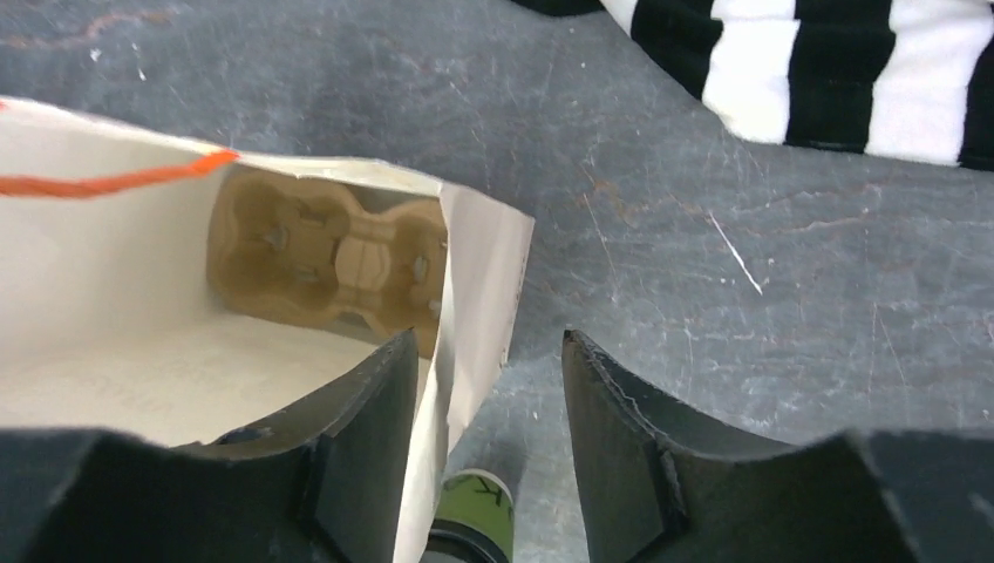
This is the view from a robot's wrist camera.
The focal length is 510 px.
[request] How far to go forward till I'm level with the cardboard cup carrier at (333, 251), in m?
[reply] Approximately 0.161m.
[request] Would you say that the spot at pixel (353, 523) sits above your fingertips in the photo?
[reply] No.
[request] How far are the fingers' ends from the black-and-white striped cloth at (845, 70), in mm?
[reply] Approximately 333mm.
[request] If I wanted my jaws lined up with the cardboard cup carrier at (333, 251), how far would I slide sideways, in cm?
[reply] Left: 11.2cm.
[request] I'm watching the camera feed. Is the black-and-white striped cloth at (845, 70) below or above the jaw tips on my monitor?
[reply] Above.
